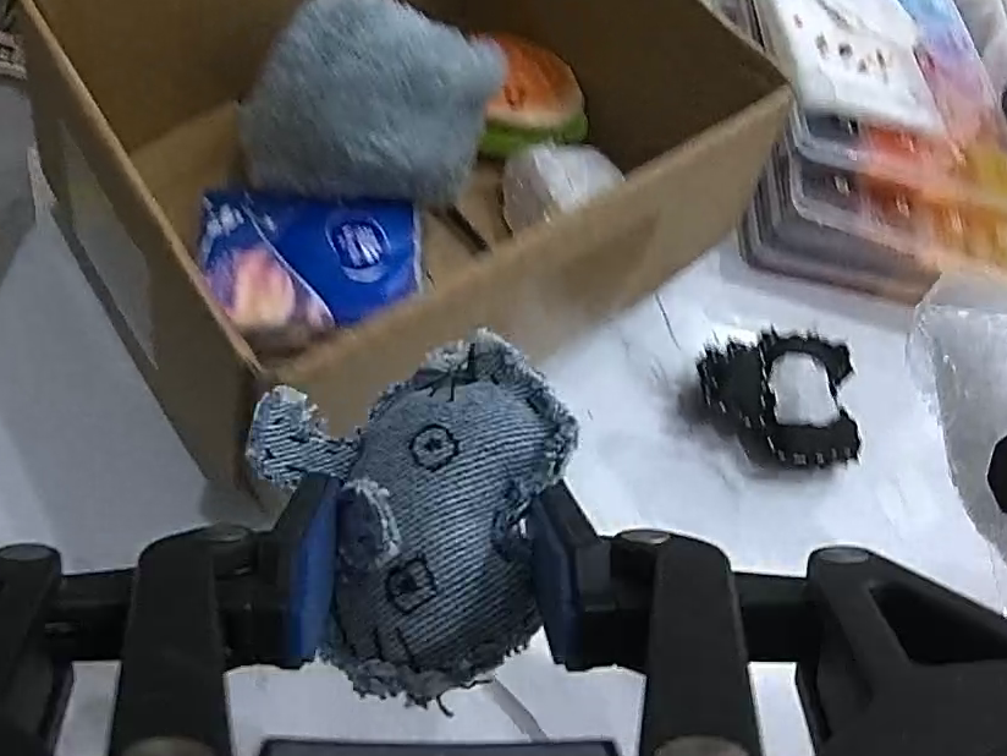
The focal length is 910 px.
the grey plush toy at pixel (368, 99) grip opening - 0.07 metres.
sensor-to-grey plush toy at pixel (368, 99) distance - 0.27 metres.
